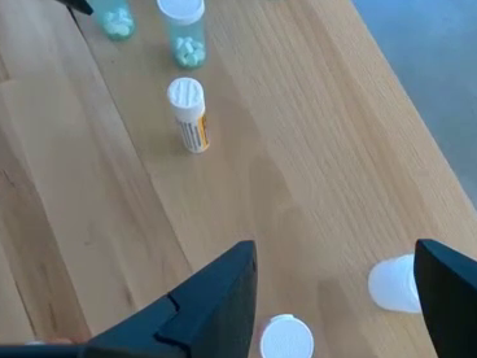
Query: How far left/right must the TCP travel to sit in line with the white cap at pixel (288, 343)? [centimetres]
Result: Left by 1.8 cm.
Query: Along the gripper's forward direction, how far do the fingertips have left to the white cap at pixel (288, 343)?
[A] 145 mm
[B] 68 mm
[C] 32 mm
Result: B
